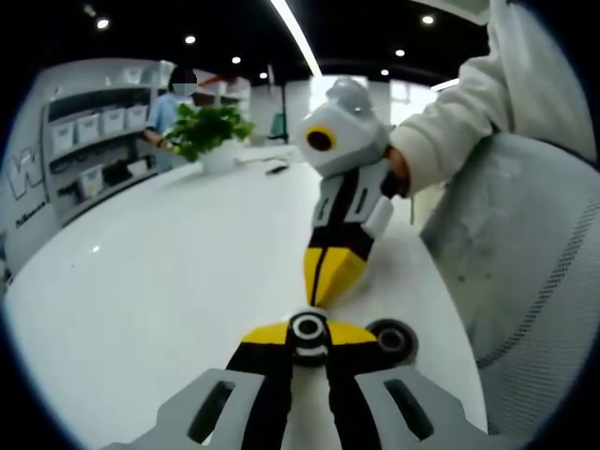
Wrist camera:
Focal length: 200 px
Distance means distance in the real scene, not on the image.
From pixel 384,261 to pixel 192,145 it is 73 cm.
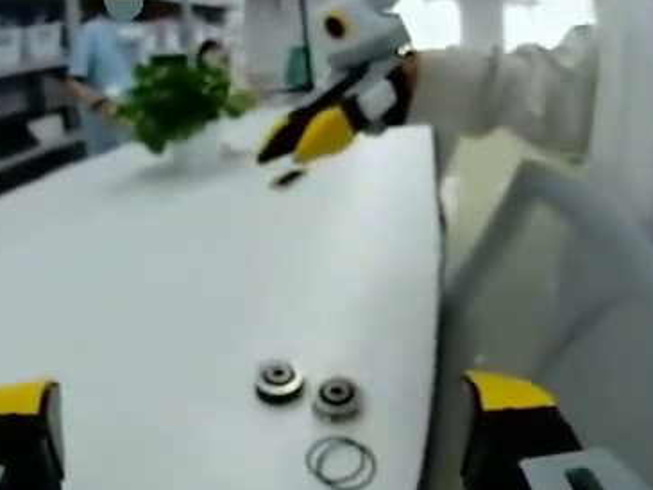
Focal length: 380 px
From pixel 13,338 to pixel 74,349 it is 10 cm.
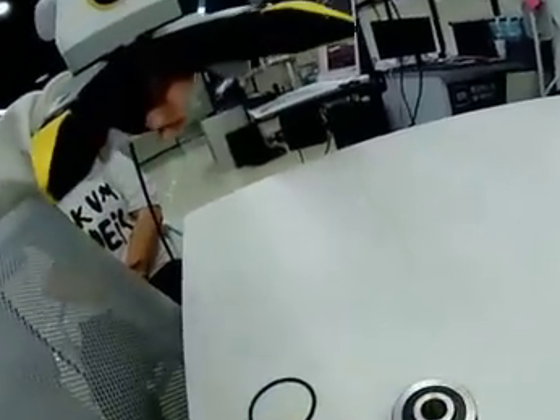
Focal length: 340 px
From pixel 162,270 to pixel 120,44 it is 80 cm.
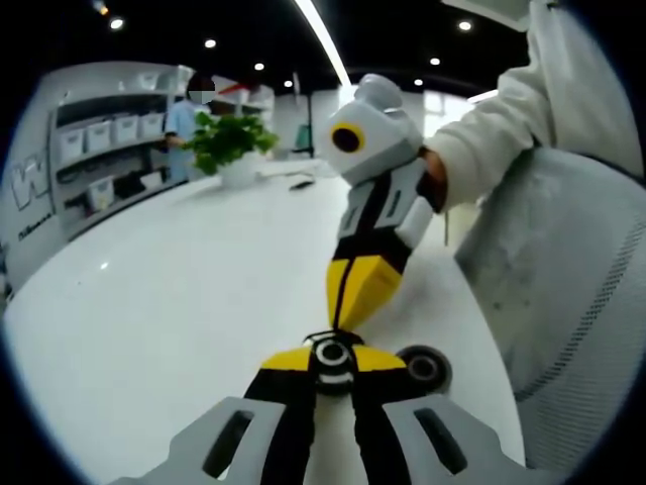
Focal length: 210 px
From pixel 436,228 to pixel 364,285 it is 28 cm.
